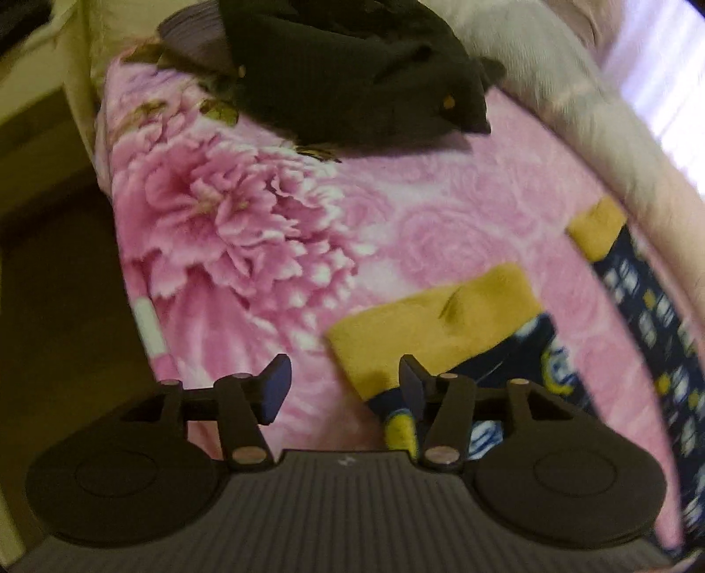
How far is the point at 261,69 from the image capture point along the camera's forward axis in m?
0.296

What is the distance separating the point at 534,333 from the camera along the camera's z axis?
0.707 ft

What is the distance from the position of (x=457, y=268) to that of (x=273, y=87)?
27.2 cm

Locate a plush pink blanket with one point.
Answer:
[440, 211]

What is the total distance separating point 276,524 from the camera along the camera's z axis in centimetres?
4.2

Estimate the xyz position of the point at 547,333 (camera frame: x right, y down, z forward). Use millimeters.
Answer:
(151, 39, 216)

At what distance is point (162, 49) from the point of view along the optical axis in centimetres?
38.5

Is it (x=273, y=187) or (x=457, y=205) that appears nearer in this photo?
(x=273, y=187)

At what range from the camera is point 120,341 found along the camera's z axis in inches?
27.71

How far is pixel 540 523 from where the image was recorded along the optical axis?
0.036 m

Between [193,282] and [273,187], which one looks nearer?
[193,282]

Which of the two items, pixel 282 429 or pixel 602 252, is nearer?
pixel 282 429

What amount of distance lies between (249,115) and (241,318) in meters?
0.262

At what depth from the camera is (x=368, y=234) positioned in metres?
0.283

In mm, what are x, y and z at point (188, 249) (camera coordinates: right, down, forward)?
(-127, -26, 231)

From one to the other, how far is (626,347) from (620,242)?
0.602ft

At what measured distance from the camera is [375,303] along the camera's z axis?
0.823ft

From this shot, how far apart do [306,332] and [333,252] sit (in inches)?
2.90
